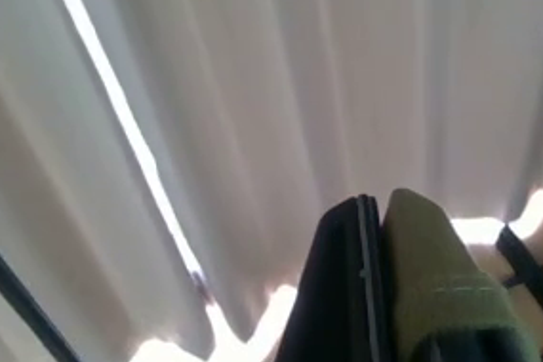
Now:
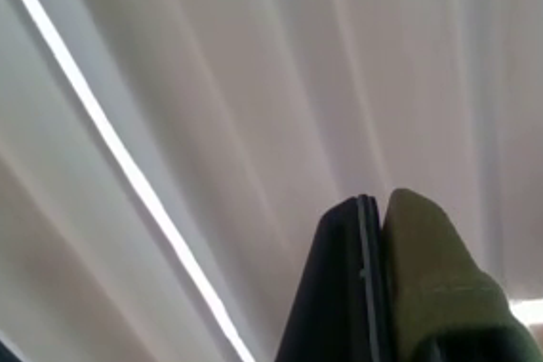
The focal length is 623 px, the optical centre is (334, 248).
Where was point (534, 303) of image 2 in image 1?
[471, 222]
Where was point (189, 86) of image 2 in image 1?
out of view
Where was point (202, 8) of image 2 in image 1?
out of view
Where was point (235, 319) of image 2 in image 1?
[167, 190]
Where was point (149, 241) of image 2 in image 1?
[80, 82]
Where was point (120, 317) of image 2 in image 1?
[44, 170]
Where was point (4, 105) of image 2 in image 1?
out of view
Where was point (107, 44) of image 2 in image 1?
out of view
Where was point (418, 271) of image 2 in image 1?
on the gripper
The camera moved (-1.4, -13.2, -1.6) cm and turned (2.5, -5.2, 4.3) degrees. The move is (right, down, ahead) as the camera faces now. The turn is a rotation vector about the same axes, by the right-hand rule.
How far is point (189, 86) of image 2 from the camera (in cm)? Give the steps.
Match in image 1: out of view, so can't triangulate
Depth by eye ≈ 63.7 cm
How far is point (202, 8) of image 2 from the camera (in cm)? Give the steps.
Match in image 1: out of view, so can't triangulate
Depth by eye ≈ 58.9 cm
